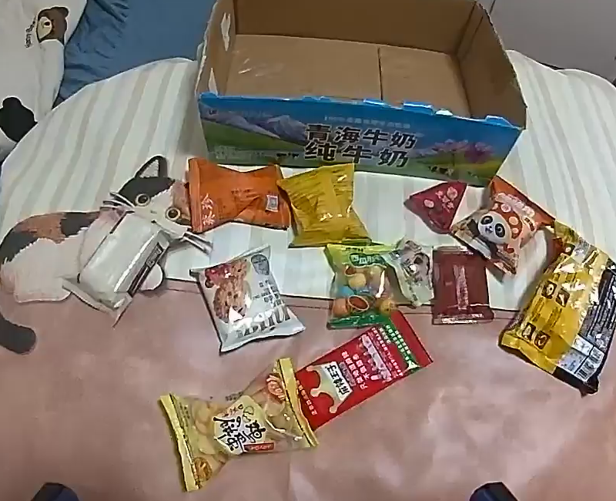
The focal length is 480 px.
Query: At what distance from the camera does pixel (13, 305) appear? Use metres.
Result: 0.445 metres.
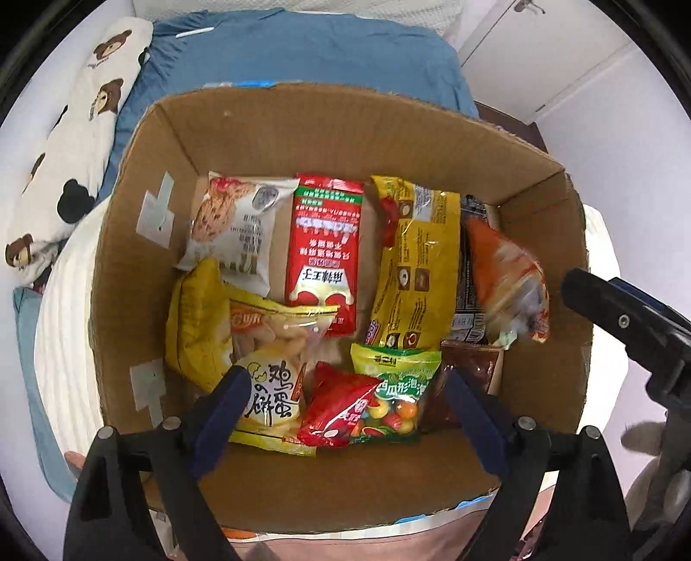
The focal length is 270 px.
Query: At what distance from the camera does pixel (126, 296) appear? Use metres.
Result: 0.118 metres.
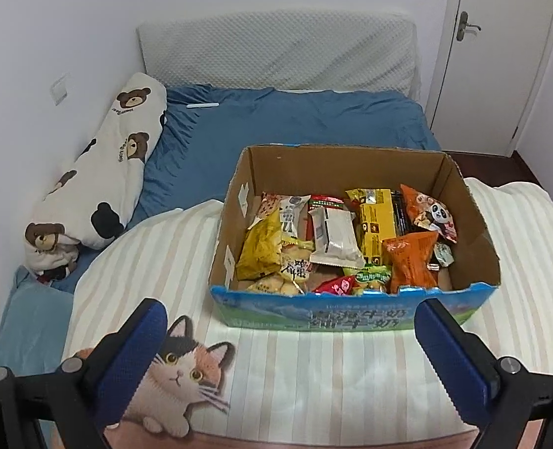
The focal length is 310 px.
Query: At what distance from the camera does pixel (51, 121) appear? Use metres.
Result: 0.857 metres.
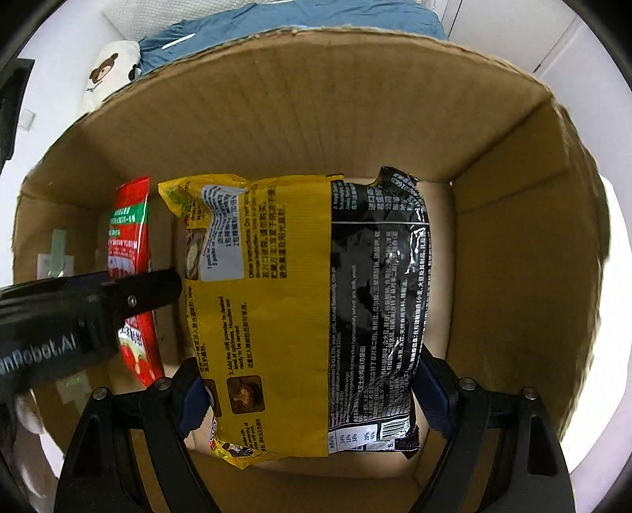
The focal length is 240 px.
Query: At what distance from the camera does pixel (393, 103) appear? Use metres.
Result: 0.079 metres.
